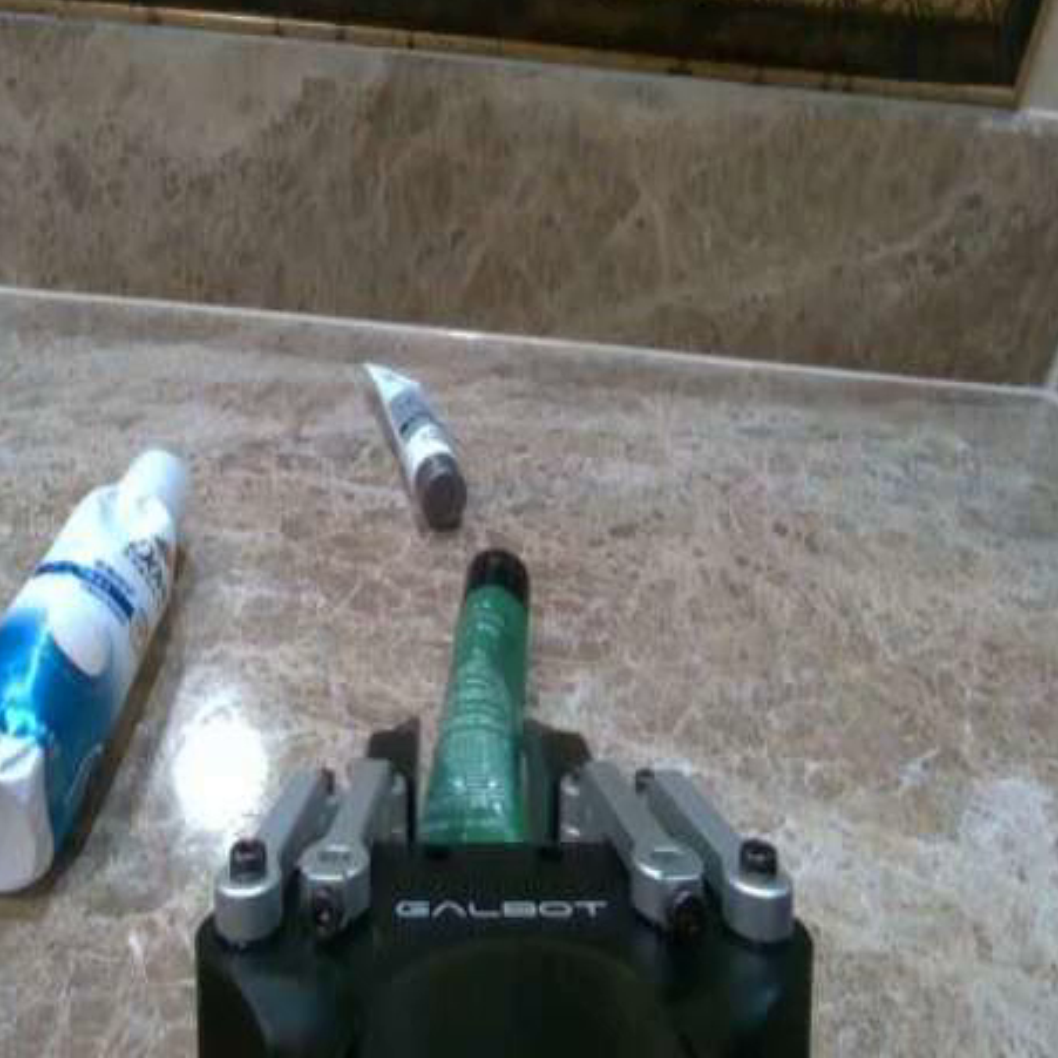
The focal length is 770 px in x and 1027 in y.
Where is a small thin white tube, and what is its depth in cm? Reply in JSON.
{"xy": [416, 439], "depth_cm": 34.5}
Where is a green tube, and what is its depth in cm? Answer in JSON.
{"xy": [477, 697], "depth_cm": 22.3}
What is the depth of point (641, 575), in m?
0.319
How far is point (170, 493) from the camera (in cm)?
28.6
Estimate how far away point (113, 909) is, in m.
0.201
